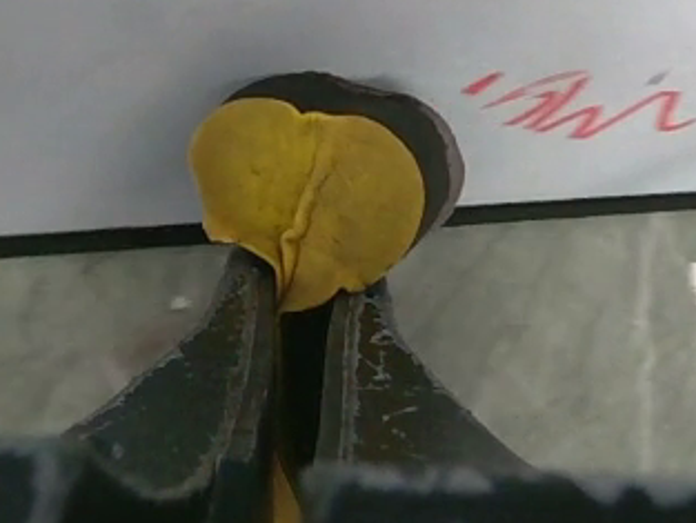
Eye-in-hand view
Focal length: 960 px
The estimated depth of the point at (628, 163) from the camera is 176 millimeters.
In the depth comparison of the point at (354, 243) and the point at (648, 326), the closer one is the point at (354, 243).
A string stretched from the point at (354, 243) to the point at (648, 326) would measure 94 millimeters.
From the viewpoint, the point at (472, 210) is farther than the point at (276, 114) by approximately 56 millimeters.
